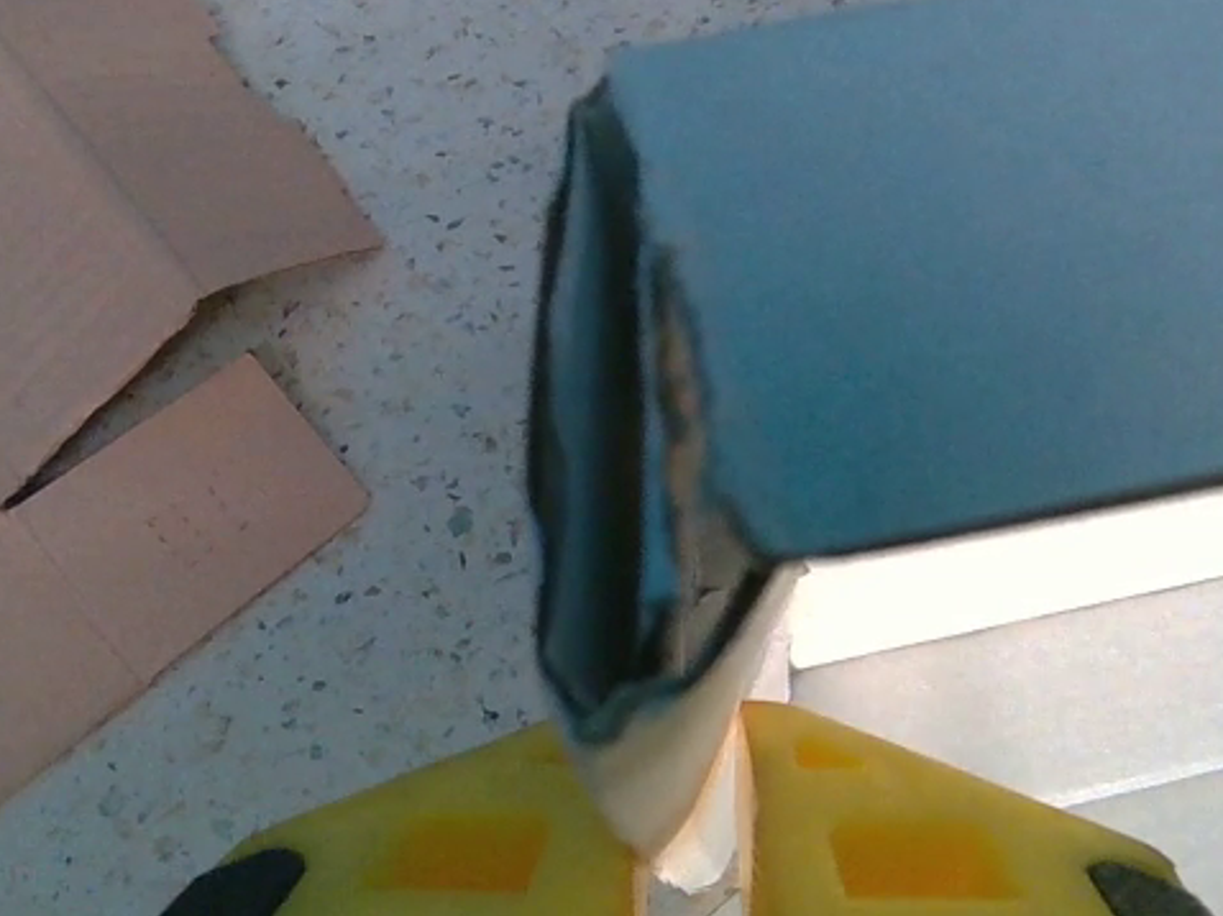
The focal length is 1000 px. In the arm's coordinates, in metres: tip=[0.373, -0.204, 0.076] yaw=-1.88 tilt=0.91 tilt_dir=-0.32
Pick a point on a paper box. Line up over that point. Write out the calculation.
Paper box: at (75, 175)
Going straight down, the gripper lands at: (694, 758)
Offset right in the image ~ -0.103 m
Offset up in the image ~ 0.093 m
Image right, in the arm's axes = (cos(yaw), sin(yaw)) = (cos(-1.88), sin(-1.88)) = (-0.304, -0.953)
Image up, in the arm's axes = (-sin(yaw), cos(yaw)) = (0.953, -0.304)
Move = offset right * image right + offset up * image up = -0.103 * (-0.304, -0.953) + 0.093 * (0.953, -0.304) = (0.120, 0.070) m
Goal = tip + move = (0.373, -0.204) + (0.120, 0.070) = (0.493, -0.134) m
Length of the move = sqrt(0.120**2 + 0.070**2) = 0.139 m
Lined up already (within 0.02 m)? 0.139 >= 0.02, so no
